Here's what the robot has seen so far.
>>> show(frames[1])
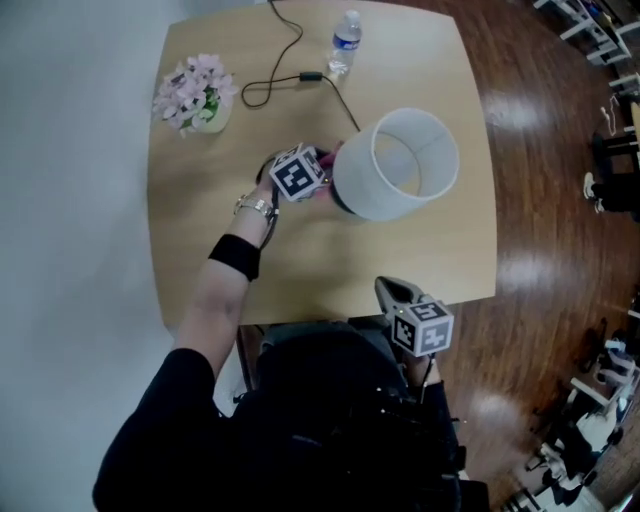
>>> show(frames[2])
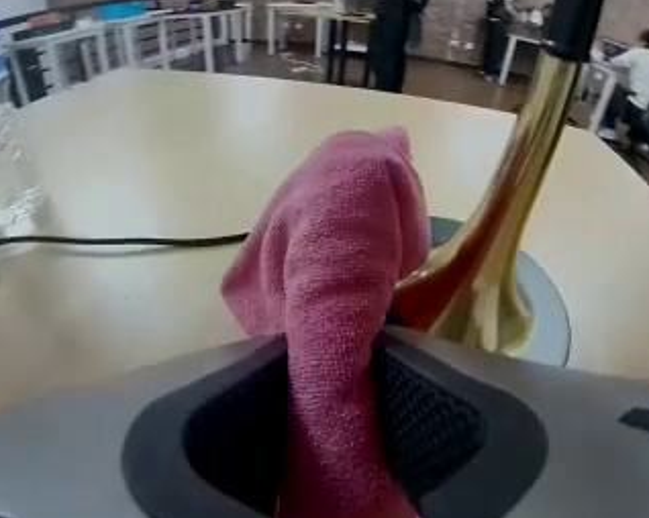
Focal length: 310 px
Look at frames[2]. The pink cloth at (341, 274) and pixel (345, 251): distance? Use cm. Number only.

0.7

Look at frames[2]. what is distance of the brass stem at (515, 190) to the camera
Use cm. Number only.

10.6

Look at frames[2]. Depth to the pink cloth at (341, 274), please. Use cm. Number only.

9.4

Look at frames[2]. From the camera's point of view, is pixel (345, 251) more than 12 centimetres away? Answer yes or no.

No

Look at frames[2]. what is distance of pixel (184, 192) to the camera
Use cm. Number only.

25.6

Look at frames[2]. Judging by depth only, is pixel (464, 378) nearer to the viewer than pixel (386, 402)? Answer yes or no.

Yes

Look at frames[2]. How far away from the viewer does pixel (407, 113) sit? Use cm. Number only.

41.3

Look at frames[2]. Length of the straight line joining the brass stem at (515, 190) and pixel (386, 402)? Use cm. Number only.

8.9

